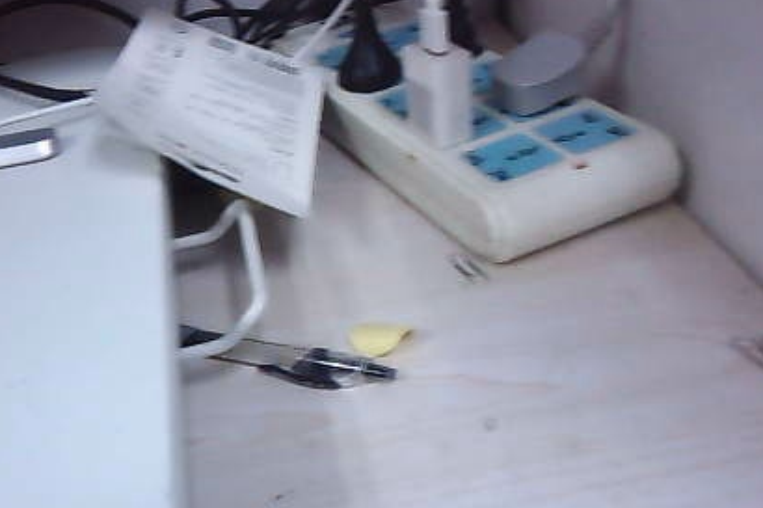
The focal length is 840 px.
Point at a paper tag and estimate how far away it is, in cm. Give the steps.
Pixel: (224, 105)
Endpoints: (112, 69), (317, 146)
Size in the image = √((317 - 112)² + (146 - 69)²) = 219 px
Physical size ≈ 10.6 cm
Depth = focal length × physical size / size in the image = 840 × 10.6 / 219 = 40.7 cm
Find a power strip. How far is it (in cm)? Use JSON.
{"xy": [536, 179], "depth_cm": 37.0}
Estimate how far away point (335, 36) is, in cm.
52.1
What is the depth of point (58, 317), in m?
0.30
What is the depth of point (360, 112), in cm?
44.6
